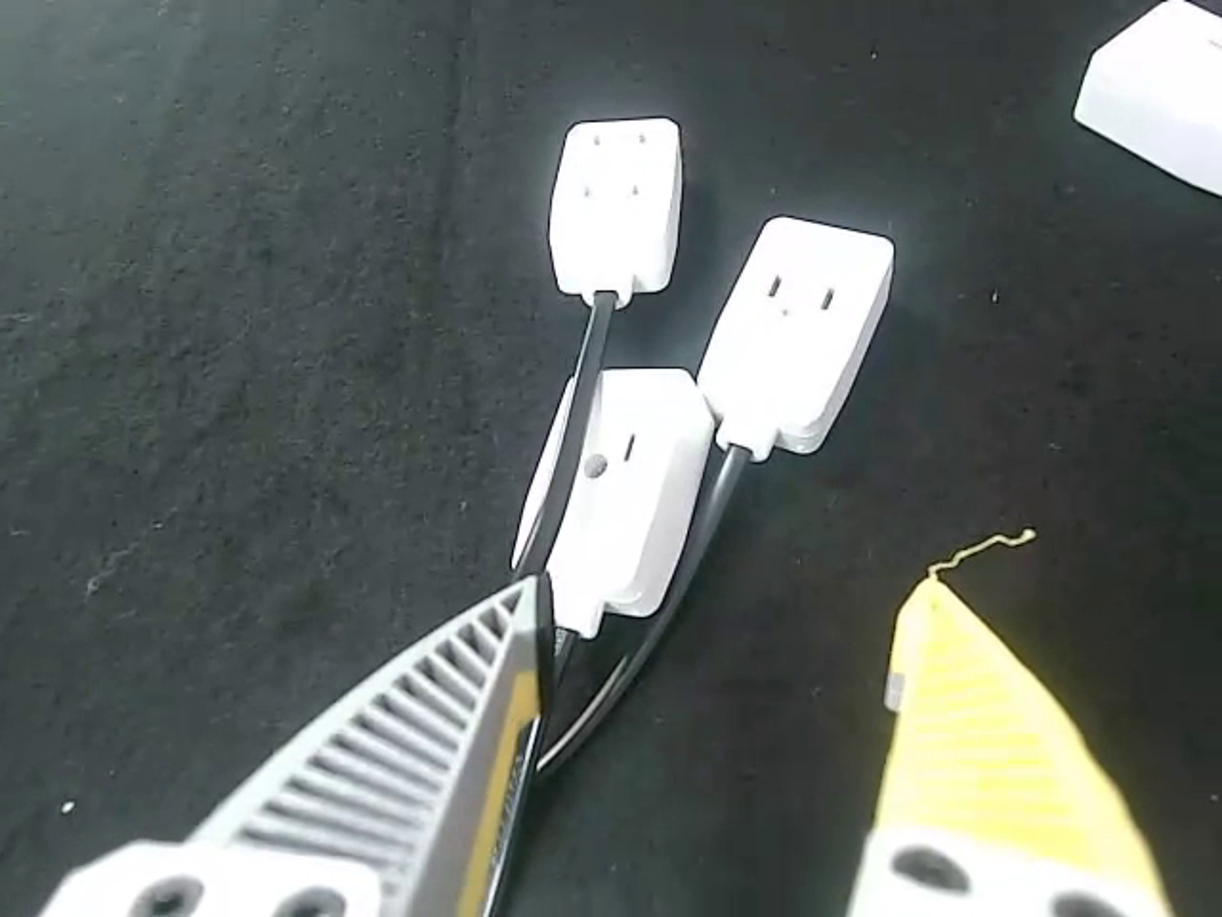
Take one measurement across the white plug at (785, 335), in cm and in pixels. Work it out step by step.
True span: about 3.0 cm
Edges: (724, 310), (859, 365)
Span in pixels = sqrt((859 - 724)^2 + (365 - 310)^2) = 146 px
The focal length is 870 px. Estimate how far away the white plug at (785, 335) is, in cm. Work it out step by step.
Depth = focal length * true span / span in pixels = 870 * 3.0 / 146 = 17.9 cm
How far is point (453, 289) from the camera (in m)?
0.226
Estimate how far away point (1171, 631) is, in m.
0.160
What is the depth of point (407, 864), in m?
0.078
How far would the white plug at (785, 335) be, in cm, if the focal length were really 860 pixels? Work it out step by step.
Depth = focal length * true span / span in pixels = 860 * 3.0 / 146 = 17.7 cm
